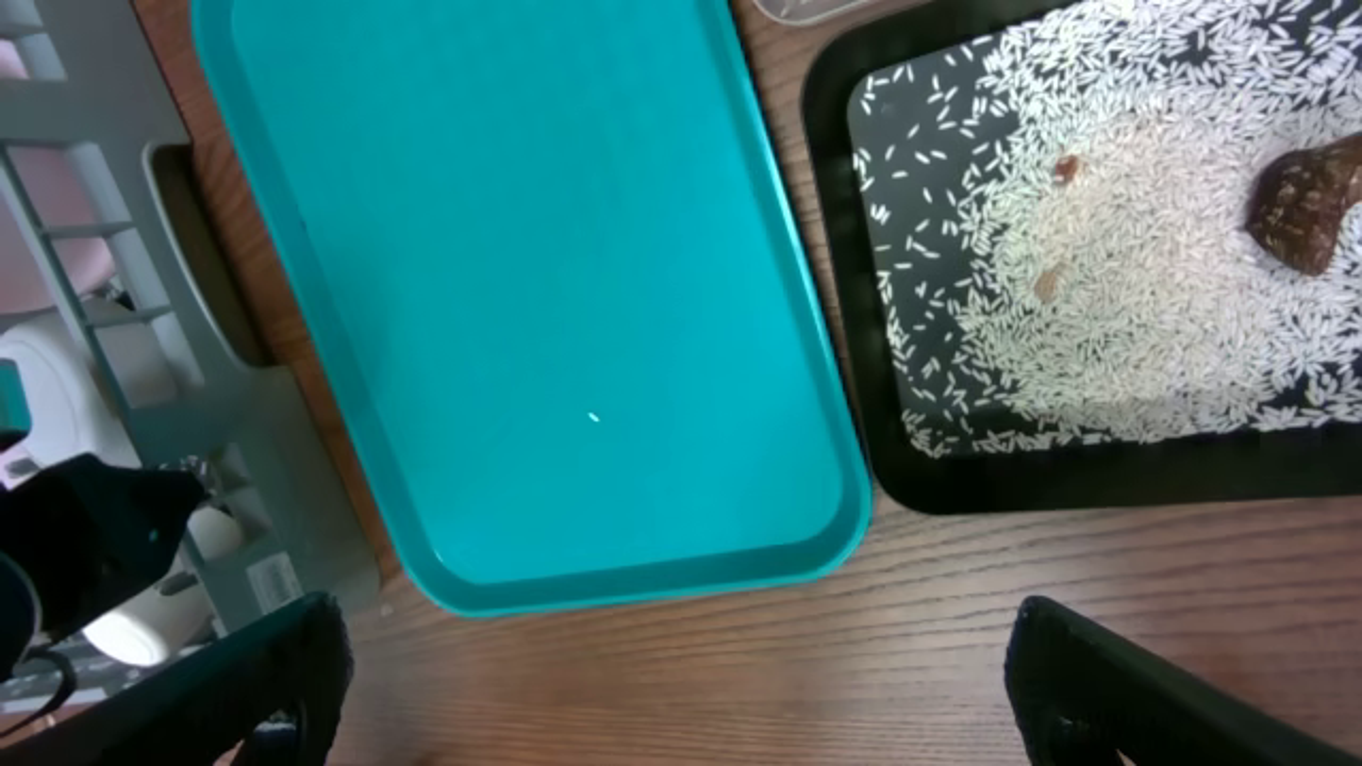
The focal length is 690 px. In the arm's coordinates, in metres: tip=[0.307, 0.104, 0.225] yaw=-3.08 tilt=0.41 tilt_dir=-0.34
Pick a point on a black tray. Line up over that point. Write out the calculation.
Black tray: pixel (1288, 464)
Spot straight below the gripper: (872, 329)
Offset right in the image ≈ 0.151 m
Offset up in the image ≈ -0.037 m
Image right, in the arm's axes = (cos(yaw), sin(yaw)) = (cos(-3.08), sin(-3.08)) = (-0.998, -0.062)
Image up, in the arm's axes = (-sin(yaw), cos(yaw)) = (0.062, -0.998)
Move = offset right · image right + offset up · image up = 0.151 · (-0.998, -0.062) + (-0.037) · (0.062, -0.998) = (-0.153, 0.028) m
Goal = tip + move = (0.307, 0.104) + (-0.153, 0.028) = (0.154, 0.132) m
Distance to move = √((-0.153)² + 0.028²) = 0.156 m
Already lined up (within 0.02 m)? 0.156 ≥ 0.02, so no
